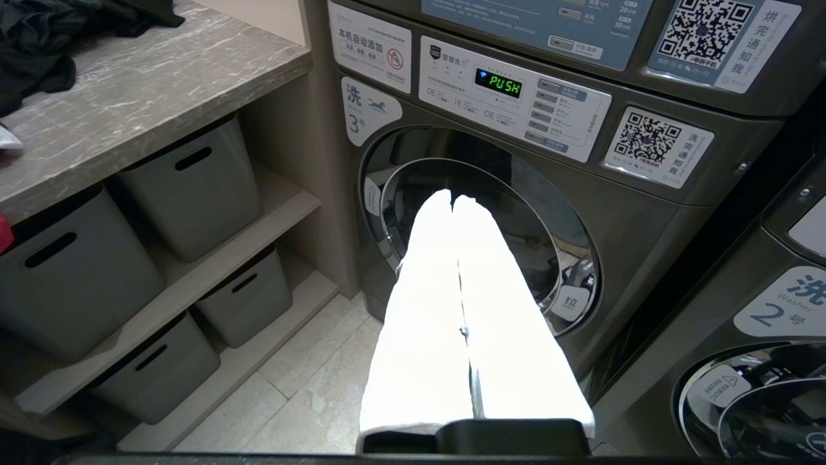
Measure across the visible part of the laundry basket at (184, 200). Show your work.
Real size ≈ 23.0 cm
Endpoints: (149, 219), (250, 168)
Size in the image = √((250 - 149)² + (219 - 168)²) = 113 px
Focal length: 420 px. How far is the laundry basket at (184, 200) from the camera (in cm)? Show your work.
Depth = focal length × real size / size in the image = 420 × 23.0 / 113 = 85.5 cm
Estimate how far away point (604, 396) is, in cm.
93.3
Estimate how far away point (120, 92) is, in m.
0.687
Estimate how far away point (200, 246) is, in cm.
96.3
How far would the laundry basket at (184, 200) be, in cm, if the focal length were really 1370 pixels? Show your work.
Depth = focal length × real size / size in the image = 1370 × 23.0 / 113 = 278.8 cm
